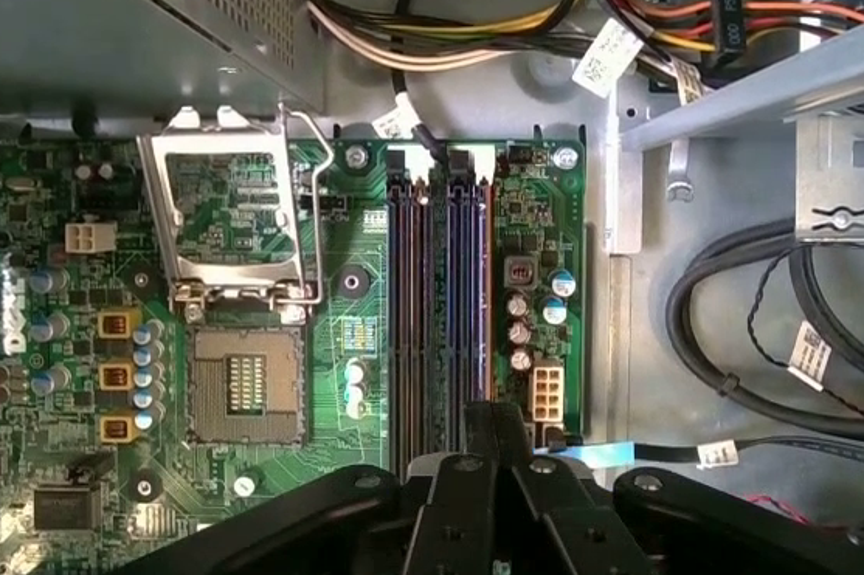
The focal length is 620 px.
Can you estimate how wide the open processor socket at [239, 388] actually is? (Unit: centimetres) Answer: Close to 4.0cm.
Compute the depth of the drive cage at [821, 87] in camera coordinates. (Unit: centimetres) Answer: Depth: 9.6cm.
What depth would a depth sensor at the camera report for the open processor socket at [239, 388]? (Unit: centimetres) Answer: The open processor socket at [239, 388] sits about 21.5cm away.
